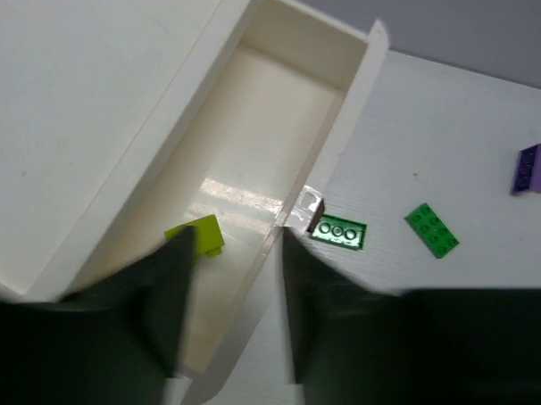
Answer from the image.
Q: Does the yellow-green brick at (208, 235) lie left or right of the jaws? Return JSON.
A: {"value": "left"}
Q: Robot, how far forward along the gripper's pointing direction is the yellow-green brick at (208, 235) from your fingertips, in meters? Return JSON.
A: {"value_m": 0.049}
